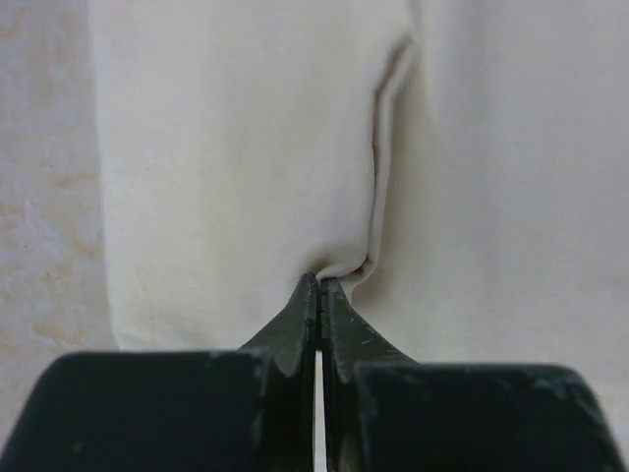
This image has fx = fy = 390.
The camera's distance to pixel (x=307, y=202) comes out to 21.2 centimeters.
Seen from the camera, pixel (x=241, y=81) lies at a depth of 21.8 centimeters.
Measured from the camera, pixel (x=45, y=95) is 30.7 centimeters away.
